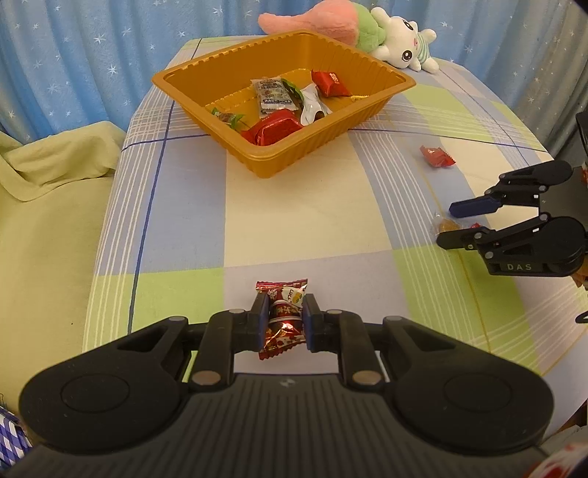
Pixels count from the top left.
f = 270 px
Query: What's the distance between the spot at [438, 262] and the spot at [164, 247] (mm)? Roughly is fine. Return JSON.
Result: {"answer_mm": 250}
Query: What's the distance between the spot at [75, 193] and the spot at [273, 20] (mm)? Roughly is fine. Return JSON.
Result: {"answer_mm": 755}
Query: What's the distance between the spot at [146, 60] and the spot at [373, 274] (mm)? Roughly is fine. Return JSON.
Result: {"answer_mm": 801}
